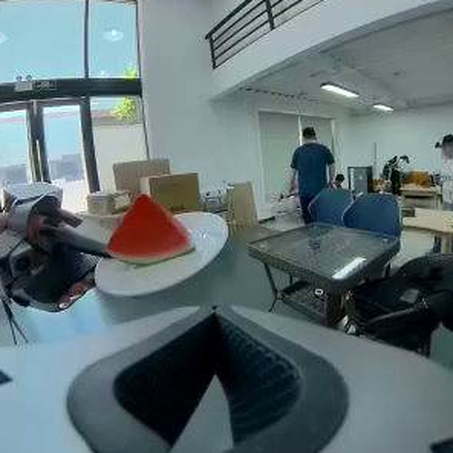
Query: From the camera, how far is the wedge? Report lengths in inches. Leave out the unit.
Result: 9.0
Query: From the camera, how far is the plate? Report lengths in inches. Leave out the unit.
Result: 9.1
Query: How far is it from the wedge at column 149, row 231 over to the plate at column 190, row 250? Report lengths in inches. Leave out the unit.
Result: 1.8
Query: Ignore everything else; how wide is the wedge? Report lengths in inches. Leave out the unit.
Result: 2.5
